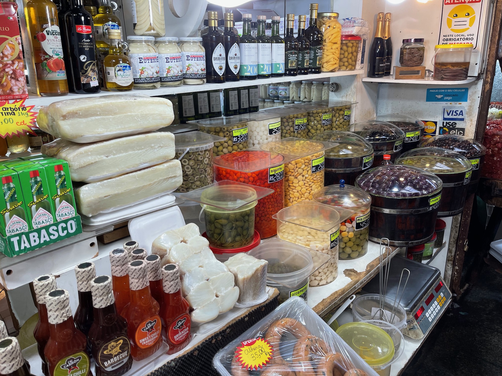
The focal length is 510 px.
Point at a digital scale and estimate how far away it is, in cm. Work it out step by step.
Location: (415, 293)
Endpoints: (391, 260), (434, 321)
Size in the image = sqrt((434 - 391)**2 + (321 - 260)**2) = 75 px
Actual size ~ 27.7 cm
Depth = focal length * actual size / size in the image = 510 * 27.7 / 75 = 188.4 cm
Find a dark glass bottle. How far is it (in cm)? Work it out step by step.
Location: (84, 298)
Endpoints: (85, 262), (87, 351)
Size in the image = sqrt((87 - 85)**2 + (351 - 262)**2) = 89 px
Actual size ~ 17.3 cm
Depth = focal length * actual size / size in the image = 510 * 17.3 / 89 = 99.1 cm
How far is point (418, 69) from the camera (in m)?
2.316
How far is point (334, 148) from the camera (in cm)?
199.0
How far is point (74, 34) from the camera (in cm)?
118.0
